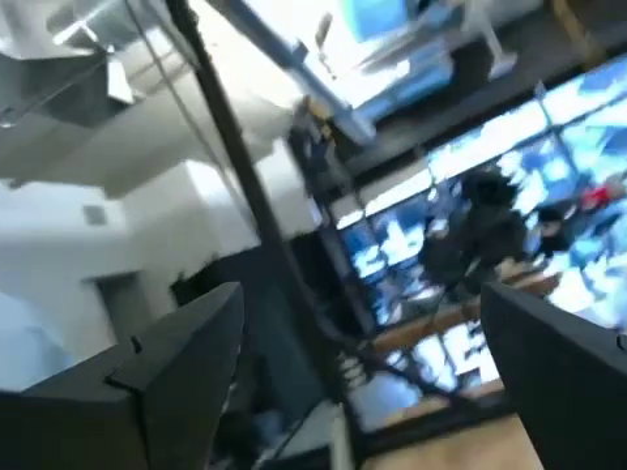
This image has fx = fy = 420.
Quick one: point (x=203, y=418) or point (x=575, y=51), which is farther out from the camera? Point (x=575, y=51)
Report the depth value at point (x=392, y=214). Around 3.48m
Kindly provide the distance between point (x=575, y=51) and point (x=412, y=156). Around 1.48m
When you look at this picture and think about how far things are from the camera, which would you say is nearer, point (x=412, y=156) or point (x=145, y=374)? Point (x=145, y=374)
As seen in the photo, which lies farther from the camera: point (x=323, y=209) or point (x=217, y=364)? Point (x=323, y=209)
Any idea how far point (x=392, y=214) is from point (x=217, y=364)? Around 3.46m
How much is the distance from point (x=323, y=209) to point (x=145, y=374)? Around 3.25m
